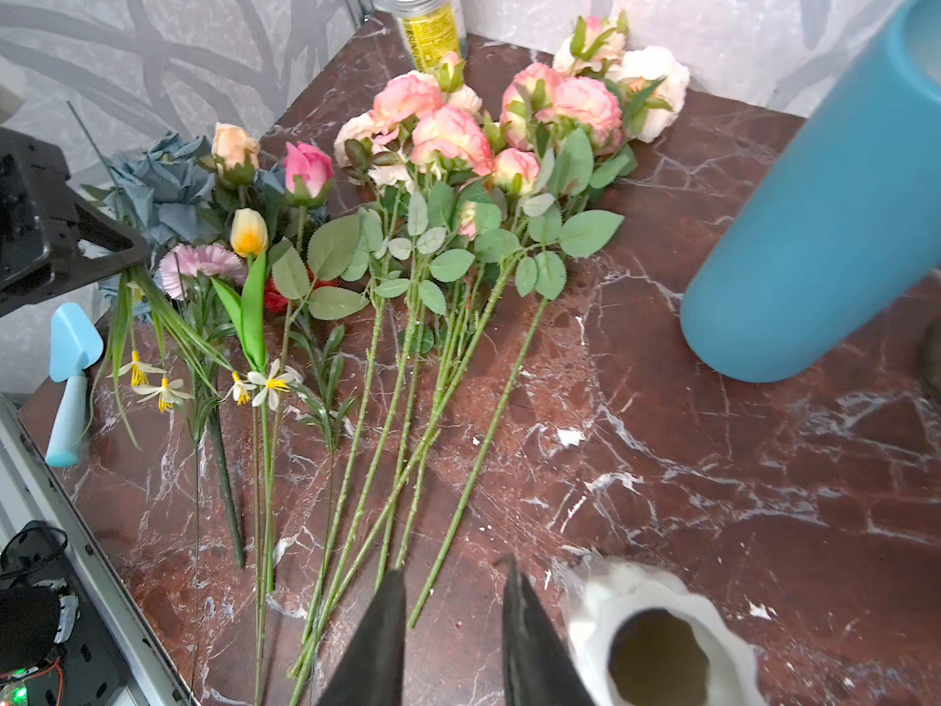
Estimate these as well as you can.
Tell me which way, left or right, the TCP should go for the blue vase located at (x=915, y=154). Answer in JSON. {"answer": "right"}
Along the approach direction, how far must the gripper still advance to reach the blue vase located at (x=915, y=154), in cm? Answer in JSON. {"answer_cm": 10.5}
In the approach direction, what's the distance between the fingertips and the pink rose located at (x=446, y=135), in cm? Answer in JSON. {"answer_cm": 34.7}
